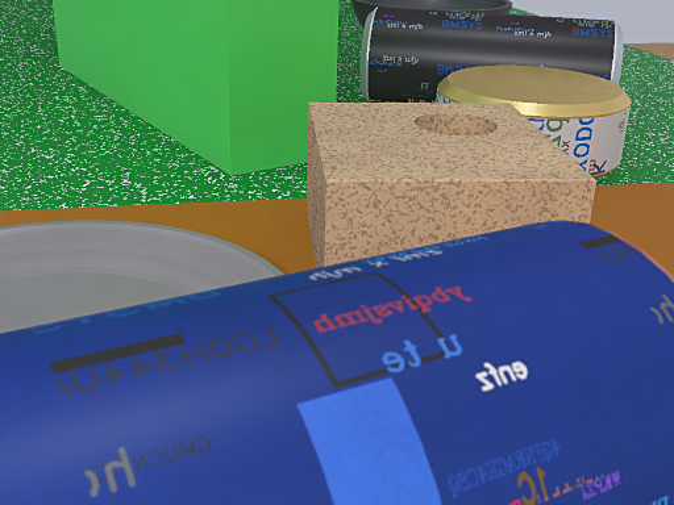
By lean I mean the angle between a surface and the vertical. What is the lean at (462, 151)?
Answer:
90 degrees
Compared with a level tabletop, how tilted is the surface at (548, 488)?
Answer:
55 degrees
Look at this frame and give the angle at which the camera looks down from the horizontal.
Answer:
24 degrees
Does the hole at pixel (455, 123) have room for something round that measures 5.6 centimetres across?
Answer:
No
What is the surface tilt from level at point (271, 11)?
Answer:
90 degrees
